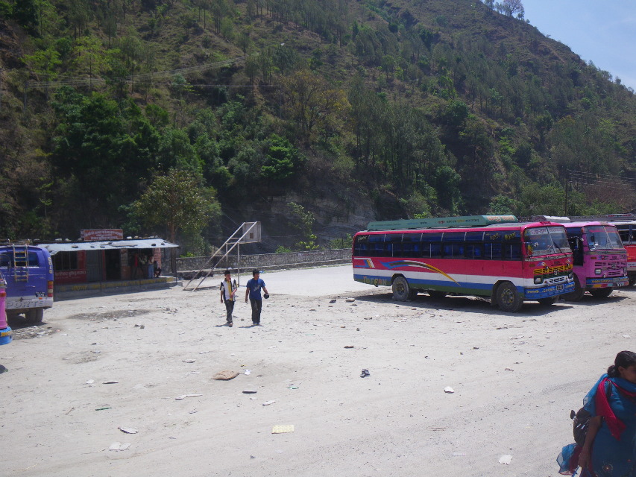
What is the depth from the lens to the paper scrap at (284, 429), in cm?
685.0
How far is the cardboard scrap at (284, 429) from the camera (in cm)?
685.0
